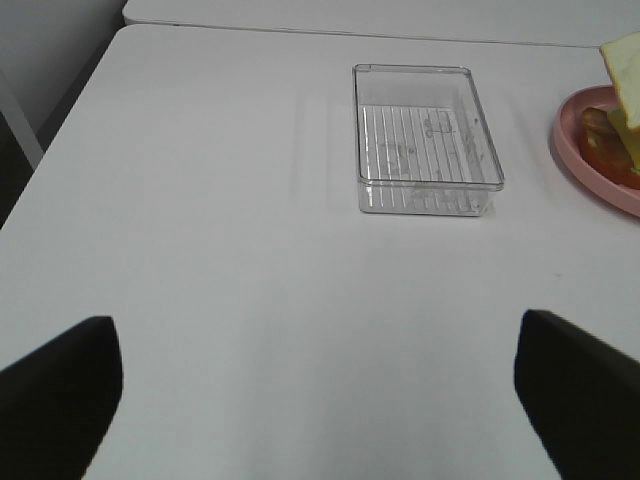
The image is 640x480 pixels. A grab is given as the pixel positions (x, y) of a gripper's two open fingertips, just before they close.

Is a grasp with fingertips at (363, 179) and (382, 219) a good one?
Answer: No

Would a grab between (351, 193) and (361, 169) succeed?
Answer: No

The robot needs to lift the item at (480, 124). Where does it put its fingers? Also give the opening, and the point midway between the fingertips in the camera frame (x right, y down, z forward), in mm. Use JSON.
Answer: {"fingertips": [[448, 141], [497, 142]], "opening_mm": 52, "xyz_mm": [164, -81, 525]}

